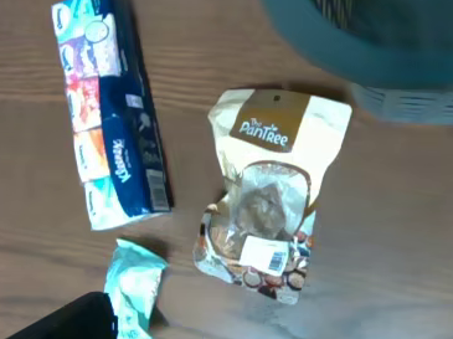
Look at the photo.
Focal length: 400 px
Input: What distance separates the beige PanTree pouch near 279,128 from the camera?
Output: 16.1 inches
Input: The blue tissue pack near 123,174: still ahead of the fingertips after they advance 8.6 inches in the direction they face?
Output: yes
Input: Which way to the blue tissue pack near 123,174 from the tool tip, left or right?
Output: left
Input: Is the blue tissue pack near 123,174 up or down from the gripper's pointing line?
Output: down
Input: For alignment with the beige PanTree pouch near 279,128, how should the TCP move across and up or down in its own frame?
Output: left 0.2 inches, down 2.6 inches
